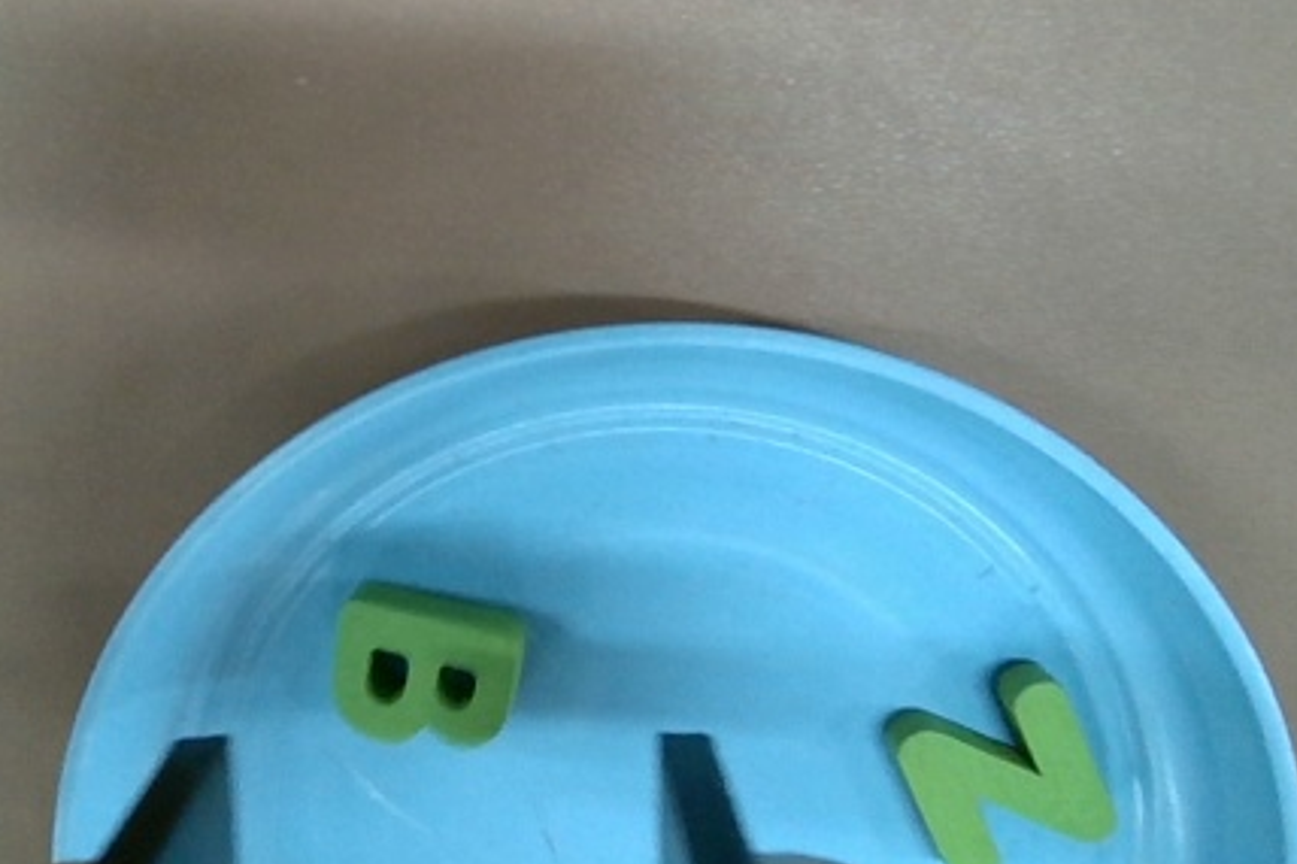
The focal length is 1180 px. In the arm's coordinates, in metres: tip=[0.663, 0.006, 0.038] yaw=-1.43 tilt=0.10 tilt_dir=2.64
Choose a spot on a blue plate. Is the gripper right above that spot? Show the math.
Blue plate: pixel (771, 541)
Where the gripper would land: (462, 688)
Gap right in the image: about 0.051 m
Gap up in the image: about 0.024 m
Image right, in the arm's axes = (cos(yaw), sin(yaw)) = (cos(-1.43), sin(-1.43)) = (0.140, -0.990)
Image up, in the arm's axes = (-sin(yaw), cos(yaw)) = (0.990, 0.140)
Move = gap right * image right + gap up * image up = 0.051 * (0.140, -0.990) + 0.024 * (0.990, 0.140) = (0.031, -0.047) m
New position = tip + move = (0.663, 0.006) + (0.031, -0.047) = (0.694, -0.041) m
Distance to move = sqrt(0.031^2 + (-0.047)^2) = 0.056 m
Lined up (within 0.02 m)? 0.056 >= 0.02, so no
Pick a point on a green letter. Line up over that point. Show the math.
Green letter: pixel (1046, 780)
Where the gripper would land: (462, 688)
Gap right in the image: about 0.097 m
Gap up in the image: about -0.016 m
Image right, in the arm's axes = (cos(yaw), sin(yaw)) = (cos(-1.43), sin(-1.43)) = (0.140, -0.990)
Image up, in the arm's axes = (-sin(yaw), cos(yaw)) = (0.990, 0.140)
Move = gap right * image right + gap up * image up = 0.097 * (0.140, -0.990) + (-0.016) * (0.990, 0.140) = (-0.002, -0.098) m
New position = tip + move = (0.663, 0.006) + (-0.002, -0.098) = (0.661, -0.092) m
Distance to move = sqrt((-0.002)^2 + (-0.098)^2) = 0.098 m
Already lined up (within 0.02 m)? 0.098 >= 0.02, so no
